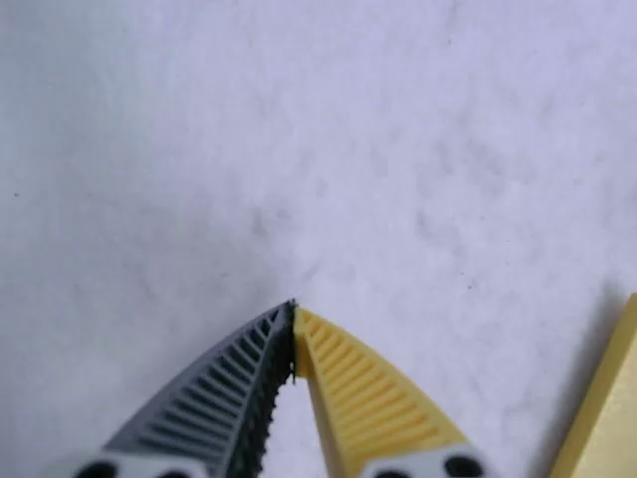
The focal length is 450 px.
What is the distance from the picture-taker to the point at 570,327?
0.454ft

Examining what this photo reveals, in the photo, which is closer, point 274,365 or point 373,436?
point 373,436

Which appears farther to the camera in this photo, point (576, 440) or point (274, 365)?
point (576, 440)

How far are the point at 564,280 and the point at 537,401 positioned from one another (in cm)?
3.8

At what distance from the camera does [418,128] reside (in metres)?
0.14

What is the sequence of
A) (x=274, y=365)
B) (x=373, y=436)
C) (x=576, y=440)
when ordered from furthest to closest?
(x=576, y=440)
(x=274, y=365)
(x=373, y=436)

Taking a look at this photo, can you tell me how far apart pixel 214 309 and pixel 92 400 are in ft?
0.16

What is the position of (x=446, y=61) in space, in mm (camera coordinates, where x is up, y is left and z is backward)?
(55, -39, -139)

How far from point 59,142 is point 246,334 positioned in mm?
90

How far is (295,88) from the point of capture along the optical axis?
141 millimetres

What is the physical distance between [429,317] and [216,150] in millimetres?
85

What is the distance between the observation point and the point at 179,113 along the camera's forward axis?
0.467 feet

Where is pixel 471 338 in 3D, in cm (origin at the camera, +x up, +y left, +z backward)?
(-3.0, -4.7, -14.0)

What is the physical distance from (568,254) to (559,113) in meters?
0.04

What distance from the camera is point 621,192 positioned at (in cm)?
13.8

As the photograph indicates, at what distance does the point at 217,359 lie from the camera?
0.10 metres

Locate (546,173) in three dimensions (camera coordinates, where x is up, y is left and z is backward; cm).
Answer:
(2.0, -7.0, -13.8)

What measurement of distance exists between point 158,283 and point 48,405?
54 mm

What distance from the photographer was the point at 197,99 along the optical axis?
0.14 meters

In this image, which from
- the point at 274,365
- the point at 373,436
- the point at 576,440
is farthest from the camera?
the point at 576,440

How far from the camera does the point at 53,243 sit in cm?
14.4

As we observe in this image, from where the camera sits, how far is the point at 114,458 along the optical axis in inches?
2.87
